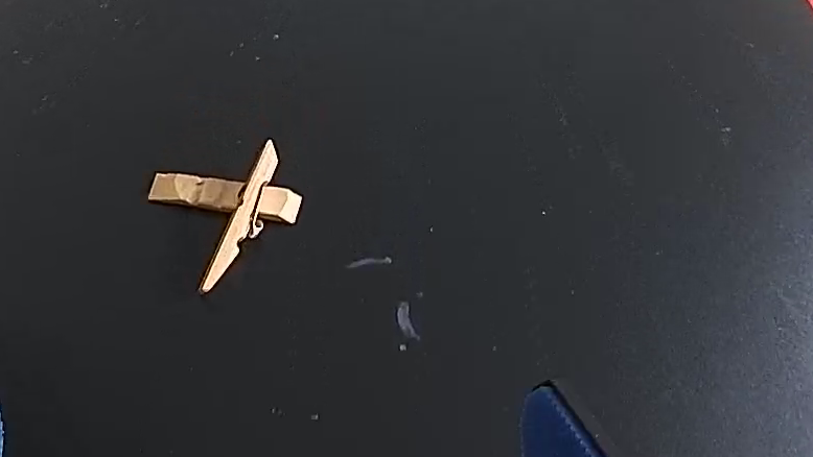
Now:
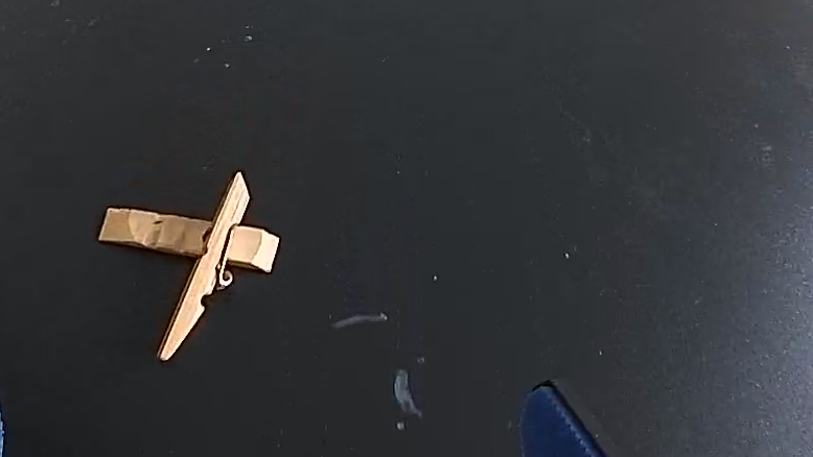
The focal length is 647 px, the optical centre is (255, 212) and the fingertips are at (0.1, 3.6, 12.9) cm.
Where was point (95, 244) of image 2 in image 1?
[144, 203]
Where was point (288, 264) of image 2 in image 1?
[309, 217]
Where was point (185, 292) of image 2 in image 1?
[222, 240]
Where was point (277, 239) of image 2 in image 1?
[300, 197]
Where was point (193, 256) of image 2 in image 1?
[229, 210]
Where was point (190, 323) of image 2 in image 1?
[226, 263]
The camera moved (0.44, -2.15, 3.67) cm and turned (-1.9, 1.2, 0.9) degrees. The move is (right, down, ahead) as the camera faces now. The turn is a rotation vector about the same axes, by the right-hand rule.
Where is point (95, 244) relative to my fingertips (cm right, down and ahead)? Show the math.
Same point in image 1: (144, 203)
Lens distortion: small
Corrected for the turn = (144, 203) rotated by (1.9, -1.2, -0.9) degrees = (130, 183)
Disparity in y = 183 − 244 = -61 px
Pixels from centre = 183 − 212 = -29 px
Depth = (focal length × move down − pixels from centre × move ahead) ÷ disparity = (647 × (-2.15) − (-29) × 3.67) ÷ (-61) = (-1391.05 − (-106.43)) ÷ (-61) = -1284.62 ÷ (-61) = 21.1 cm
Right of the camera = (x − centre x) × depth ÷ focal length = (95 − 255) × 21.1 ÷ 647 = -5.2 cm
Down from the camera = (y − centre y) × depth ÷ focal length = (244 − 212) × 21.1 ÷ 647 = 1.0 cm
Offset = (right, down, depth) − fingertips = (-5.2, 1.0, 21.1) − (0.1, 3.6, 12.9) = (-5.3, -2.6, 8.2) cm
Between the fingers? no
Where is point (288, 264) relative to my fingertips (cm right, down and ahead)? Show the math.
Same point in image 1: (309, 217)
Lens distortion: small
Corrected for the turn = (309, 217) rotated by (1.9, -1.2, -0.9) degrees = (295, 195)
Disparity in y = 195 − 264 = -69 px
Pixels from centre = 195 − 212 = -17 px
Depth = (focal length × move down − pixels from centre × move ahead) ÷ disparity = (647 × (-2.15) − (-17) × 3.67) ÷ (-69) = (-1391.05 − (-62.39)) ÷ (-69) = -1328.66 ÷ (-69) = 19.3 cm
Right of the camera = (x − centre x) × depth ÷ focal length = (288 − 255) × 19.3 ÷ 647 = 1.0 cm
Down from the camera = (y − centre y) × depth ÷ focal length = (264 − 212) × 19.3 ÷ 647 = 1.6 cm
Offset = (right, down, depth) − fingertips = (1.0, 1.6, 19.3) − (0.1, 3.6, 12.9) = (0.9, -2.0, 6.4) cm
Between the fingers? no
